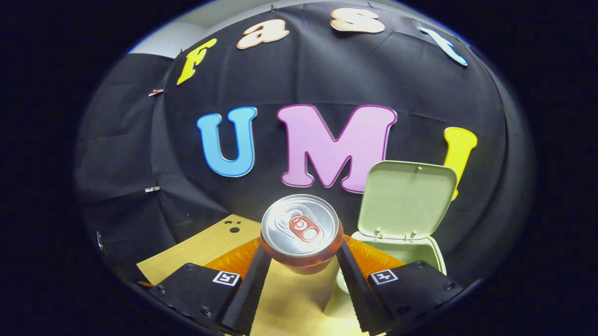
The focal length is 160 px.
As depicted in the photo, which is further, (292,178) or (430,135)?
(292,178)

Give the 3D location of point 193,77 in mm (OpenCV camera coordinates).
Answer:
(-433, -421, 404)

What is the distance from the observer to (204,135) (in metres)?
0.54

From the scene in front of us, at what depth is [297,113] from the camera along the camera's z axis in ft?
1.44

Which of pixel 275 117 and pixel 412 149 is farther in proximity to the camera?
pixel 275 117

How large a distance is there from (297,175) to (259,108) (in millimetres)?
286

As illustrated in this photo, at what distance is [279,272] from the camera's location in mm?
429

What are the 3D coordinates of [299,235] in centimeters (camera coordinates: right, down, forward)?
(0.0, 4.9, 9.1)

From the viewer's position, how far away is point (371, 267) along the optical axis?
0.223 feet

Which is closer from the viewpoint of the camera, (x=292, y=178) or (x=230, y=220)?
(x=292, y=178)

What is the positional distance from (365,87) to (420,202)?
36.2 cm

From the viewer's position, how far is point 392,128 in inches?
14.19

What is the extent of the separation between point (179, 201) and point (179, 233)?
290 mm

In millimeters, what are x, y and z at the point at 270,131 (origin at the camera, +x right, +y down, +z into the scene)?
(-96, -138, 490)

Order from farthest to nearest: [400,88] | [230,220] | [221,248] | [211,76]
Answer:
1. [230,220]
2. [221,248]
3. [211,76]
4. [400,88]

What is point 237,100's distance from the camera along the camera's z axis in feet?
1.55

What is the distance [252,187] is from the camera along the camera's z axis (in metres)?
0.62

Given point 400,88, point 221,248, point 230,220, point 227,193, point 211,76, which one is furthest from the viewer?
point 230,220

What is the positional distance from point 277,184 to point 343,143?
0.29 m

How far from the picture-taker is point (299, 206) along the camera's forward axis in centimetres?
10.4

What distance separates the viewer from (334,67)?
0.35m

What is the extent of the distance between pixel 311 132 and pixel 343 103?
0.14 meters

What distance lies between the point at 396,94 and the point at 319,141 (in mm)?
287
